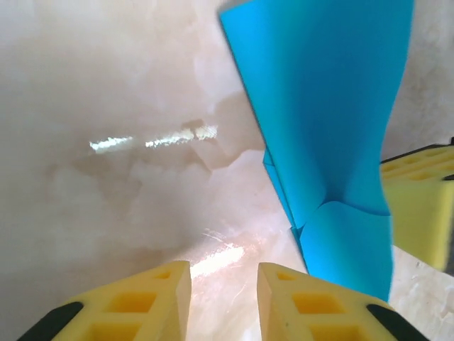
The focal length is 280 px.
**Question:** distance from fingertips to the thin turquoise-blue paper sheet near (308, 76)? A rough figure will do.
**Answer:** Estimated at 9 cm.

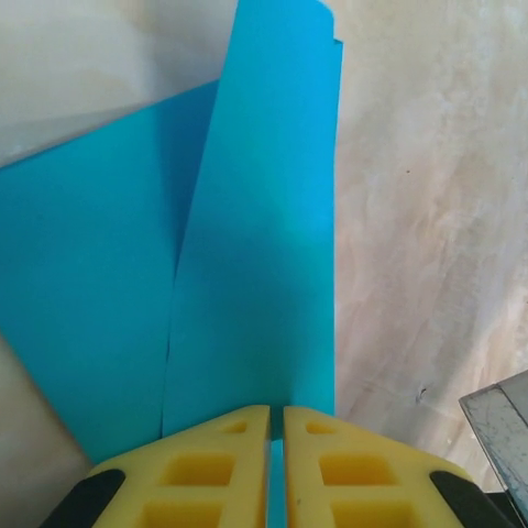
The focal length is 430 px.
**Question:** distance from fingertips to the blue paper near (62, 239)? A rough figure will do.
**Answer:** Estimated at 6 cm.

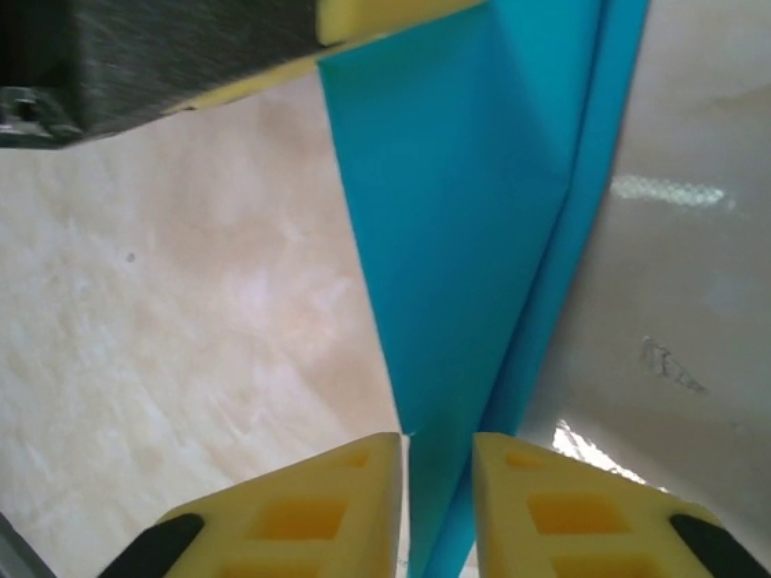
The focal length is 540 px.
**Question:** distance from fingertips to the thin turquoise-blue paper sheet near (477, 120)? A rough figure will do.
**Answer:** Estimated at 6 cm.

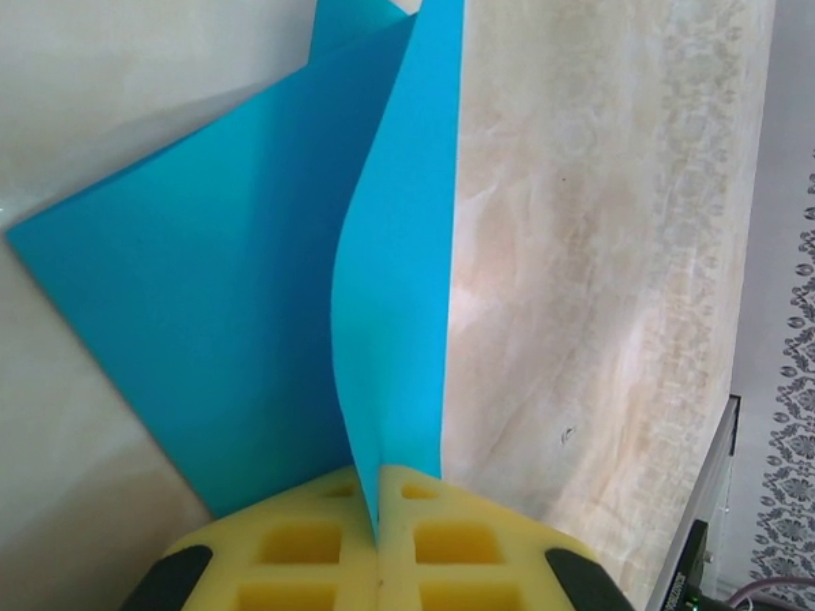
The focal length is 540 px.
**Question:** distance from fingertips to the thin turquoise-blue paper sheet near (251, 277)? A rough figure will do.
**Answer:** Estimated at 5 cm.

